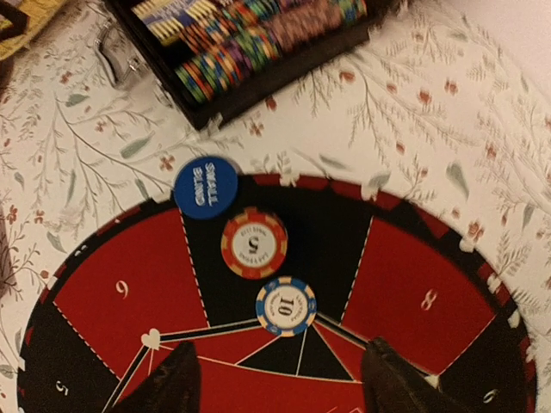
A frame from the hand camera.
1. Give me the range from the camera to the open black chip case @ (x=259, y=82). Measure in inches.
The open black chip case @ (x=259, y=82) sits about 8 in away.
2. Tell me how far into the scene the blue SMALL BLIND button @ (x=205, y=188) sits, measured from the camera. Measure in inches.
I'd estimate 8 in.
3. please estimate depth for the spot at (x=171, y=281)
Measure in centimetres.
Maybe 19 cm.
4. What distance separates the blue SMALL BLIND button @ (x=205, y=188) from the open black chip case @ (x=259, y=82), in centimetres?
Just about 9 cm.
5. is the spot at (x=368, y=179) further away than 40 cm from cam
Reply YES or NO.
NO
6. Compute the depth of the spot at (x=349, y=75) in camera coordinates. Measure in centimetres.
I'd say 24 cm.
